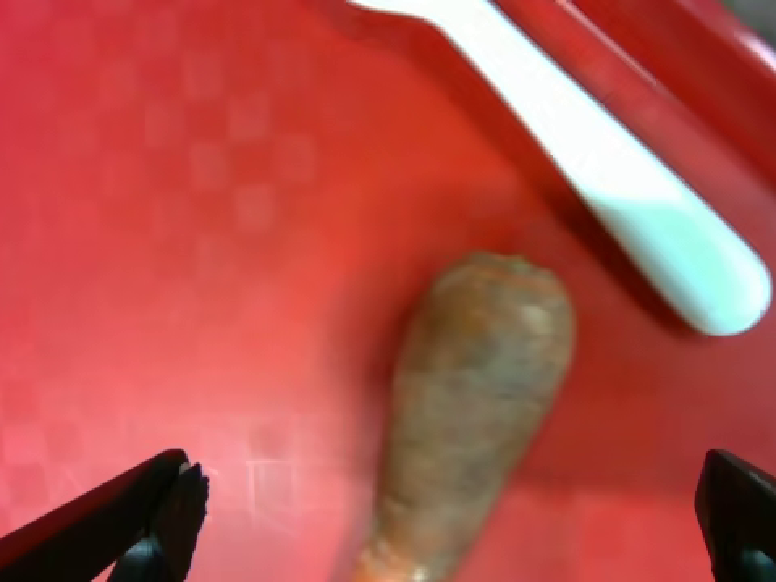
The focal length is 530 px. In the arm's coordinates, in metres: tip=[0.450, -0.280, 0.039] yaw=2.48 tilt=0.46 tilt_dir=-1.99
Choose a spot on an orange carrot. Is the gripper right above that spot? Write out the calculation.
Orange carrot: pixel (474, 388)
Spot straight below the gripper: (448, 468)
Gap right in the image ≈ 0.005 m
Gap up in the image ≈ 0.016 m
Image right, in the arm's axes = (cos(yaw), sin(yaw)) = (cos(2.48), sin(2.48)) = (-0.789, 0.614)
Image up, in the arm's axes = (-sin(yaw), cos(yaw)) = (-0.614, -0.789)
Move = gap right · image right + gap up · image up = 0.005 · (-0.789, 0.614) + 0.016 · (-0.614, -0.789) = (-0.014, -0.010) m
Goal = tip + move = (0.450, -0.280) + (-0.014, -0.010) = (0.436, -0.290) m
Distance to move = √((-0.014)² + (-0.010)²) = 0.017 m
Lined up (within 0.02 m)? 0.017 < 0.02, so yes
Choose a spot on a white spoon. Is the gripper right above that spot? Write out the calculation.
White spoon: pixel (611, 186)
Spot straight below the gripper: (448, 468)
Gap right in the image ≈ 0.034 m
Gap up in the image ≈ 0.058 m
Image right, in the arm's axes = (cos(yaw), sin(yaw)) = (cos(2.48), sin(2.48)) = (-0.789, 0.614)
Image up, in the arm's axes = (-sin(yaw), cos(yaw)) = (-0.614, -0.789)
Move = gap right · image right + gap up · image up = 0.034 · (-0.789, 0.614) + 0.058 · (-0.614, -0.789) = (-0.062, -0.025) m
Goal = tip + move = (0.450, -0.280) + (-0.062, -0.025) = (0.388, -0.305) m
Distance to move = √((-0.062)² + (-0.025)²) = 0.067 m
Lined up (within 0.02 m)? 0.067 ≥ 0.02, so no
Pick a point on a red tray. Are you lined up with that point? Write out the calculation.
Red tray: pixel (128, 243)
Spot straight below the gripper: (448, 468)
Gap right in the image ≈ -0.092 m
Gap up in the image ≈ 0.046 m
Image right, in the arm's axes = (cos(yaw), sin(yaw)) = (cos(2.48), sin(2.48)) = (-0.789, 0.614)
Image up, in the arm's axes = (-sin(yaw), cos(yaw)) = (-0.614, -0.789)
Move = gap right · image right + gap up · image up = -0.092 · (-0.789, 0.614) + 0.046 · (-0.614, -0.789) = (0.044, -0.093) m
Goal = tip + move = (0.450, -0.280) + (0.044, -0.093) = (0.494, -0.373) m
Distance to move = √(0.044² + (-0.093)²) = 0.103 m
Lined up (within 0.02 m)? 0.103 ≥ 0.02, so no
